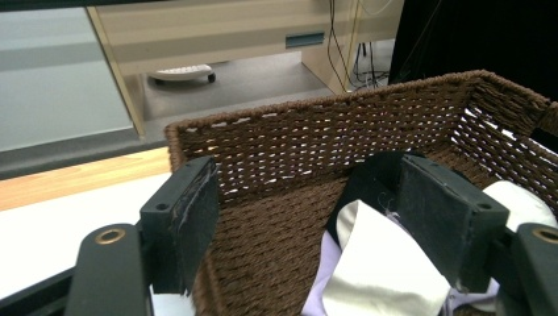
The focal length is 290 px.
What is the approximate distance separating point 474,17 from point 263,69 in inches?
48.30

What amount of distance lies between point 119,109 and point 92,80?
6.39 inches

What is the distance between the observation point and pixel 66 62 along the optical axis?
108.5cm

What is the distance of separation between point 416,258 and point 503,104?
0.243 meters

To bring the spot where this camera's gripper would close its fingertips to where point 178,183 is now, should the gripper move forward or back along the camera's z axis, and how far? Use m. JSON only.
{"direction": "back", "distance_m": 0.034}

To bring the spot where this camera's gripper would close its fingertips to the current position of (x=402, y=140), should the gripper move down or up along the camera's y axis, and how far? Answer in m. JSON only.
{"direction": "up", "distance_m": 0.032}

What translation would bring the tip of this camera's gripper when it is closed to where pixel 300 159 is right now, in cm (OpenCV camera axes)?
(1.6, -0.5, 22.8)

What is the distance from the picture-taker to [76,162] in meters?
1.239

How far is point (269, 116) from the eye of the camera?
28.5 cm

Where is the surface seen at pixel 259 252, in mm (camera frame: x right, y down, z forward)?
(-20, 95, 290)

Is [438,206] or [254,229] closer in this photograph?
[438,206]

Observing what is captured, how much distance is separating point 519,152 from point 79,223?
1.680 feet

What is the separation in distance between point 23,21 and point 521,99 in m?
1.365

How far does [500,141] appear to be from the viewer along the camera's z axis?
347mm

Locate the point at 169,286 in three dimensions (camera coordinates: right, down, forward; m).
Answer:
(-0.027, 0.031, 0.070)

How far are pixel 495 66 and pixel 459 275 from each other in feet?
4.288

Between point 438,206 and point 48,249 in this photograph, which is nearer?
point 438,206

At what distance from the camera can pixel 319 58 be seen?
70.14 inches

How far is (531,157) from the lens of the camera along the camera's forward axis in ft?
1.053

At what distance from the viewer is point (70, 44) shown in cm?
105.4

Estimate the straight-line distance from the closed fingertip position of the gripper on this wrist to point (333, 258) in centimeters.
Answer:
19.1

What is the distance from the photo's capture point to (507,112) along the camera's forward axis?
1.091ft

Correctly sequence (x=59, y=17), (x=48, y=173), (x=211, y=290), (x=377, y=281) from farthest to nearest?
1. (x=59, y=17)
2. (x=48, y=173)
3. (x=377, y=281)
4. (x=211, y=290)

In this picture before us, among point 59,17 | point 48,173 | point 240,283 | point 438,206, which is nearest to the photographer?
point 438,206

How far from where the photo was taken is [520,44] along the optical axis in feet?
3.185

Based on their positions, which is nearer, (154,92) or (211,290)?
(211,290)

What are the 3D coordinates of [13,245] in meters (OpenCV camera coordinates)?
(-0.279, 0.092, 0.298)
